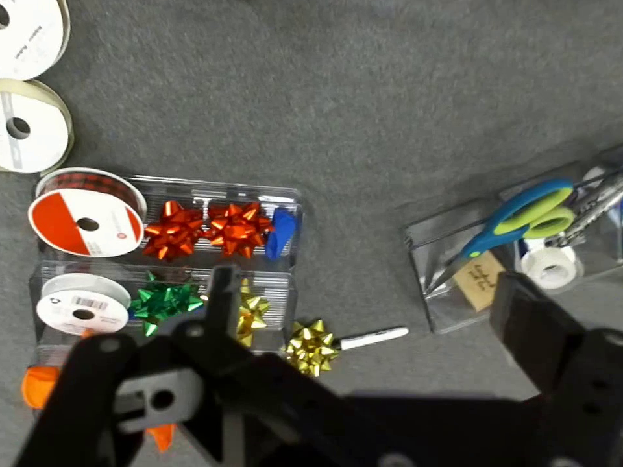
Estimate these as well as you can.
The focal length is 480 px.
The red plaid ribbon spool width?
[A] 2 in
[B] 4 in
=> [B]
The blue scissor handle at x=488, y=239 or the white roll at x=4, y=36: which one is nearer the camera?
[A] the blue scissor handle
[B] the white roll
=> [B]
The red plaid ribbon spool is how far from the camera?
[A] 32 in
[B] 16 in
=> [B]
